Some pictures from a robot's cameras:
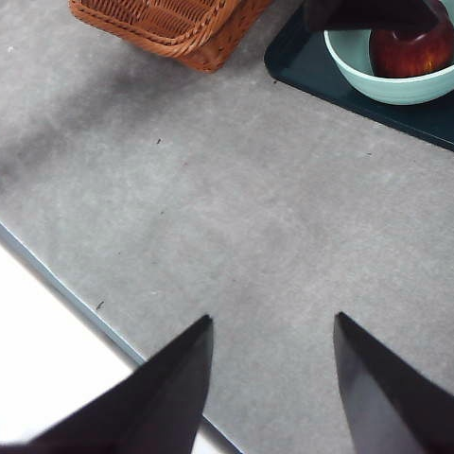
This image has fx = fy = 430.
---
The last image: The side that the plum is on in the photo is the right.
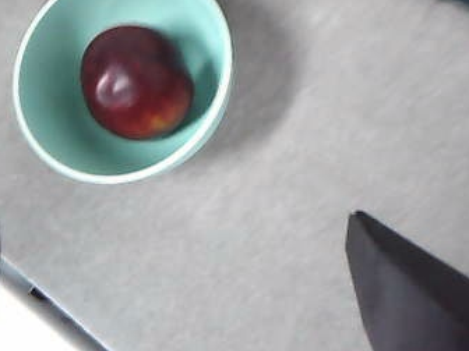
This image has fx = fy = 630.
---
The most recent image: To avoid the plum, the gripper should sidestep right.
